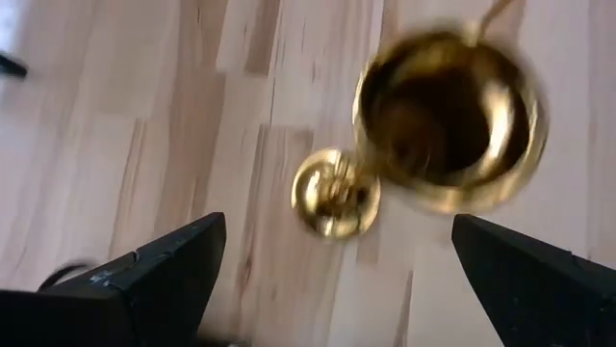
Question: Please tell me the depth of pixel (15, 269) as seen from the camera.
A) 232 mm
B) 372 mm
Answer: A) 232 mm

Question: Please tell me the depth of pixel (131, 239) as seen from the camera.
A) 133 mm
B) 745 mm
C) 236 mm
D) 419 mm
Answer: C) 236 mm

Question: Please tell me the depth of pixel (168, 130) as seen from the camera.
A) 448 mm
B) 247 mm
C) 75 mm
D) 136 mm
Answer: B) 247 mm

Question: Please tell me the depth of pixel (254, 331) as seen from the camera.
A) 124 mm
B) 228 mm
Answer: B) 228 mm

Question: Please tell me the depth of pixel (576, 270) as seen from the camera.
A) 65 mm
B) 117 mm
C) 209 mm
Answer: A) 65 mm

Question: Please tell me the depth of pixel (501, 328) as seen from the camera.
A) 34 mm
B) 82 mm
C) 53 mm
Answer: B) 82 mm

